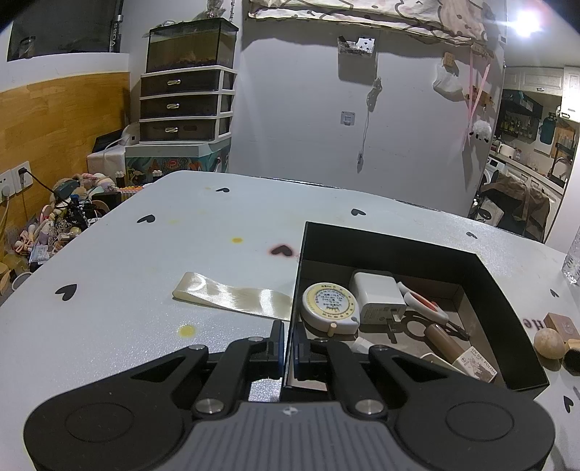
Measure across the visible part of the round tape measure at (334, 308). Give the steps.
Physical size ≈ 5.1 cm
Edge pixels: (302, 311), (358, 306)
Size in pixels = √((358 - 302)² + (311 - 306)²) = 56 px
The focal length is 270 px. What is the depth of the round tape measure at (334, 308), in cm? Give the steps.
Distance from the camera = focal length · physical size / size in pixels = 270 · 5.1 / 56 = 24.6 cm
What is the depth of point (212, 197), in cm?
45.4
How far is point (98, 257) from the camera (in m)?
0.281
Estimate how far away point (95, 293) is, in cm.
23.1
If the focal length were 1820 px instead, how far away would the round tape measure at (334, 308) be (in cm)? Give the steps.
Distance from the camera = focal length · physical size / size in pixels = 1820 · 5.1 / 56 = 165.8 cm
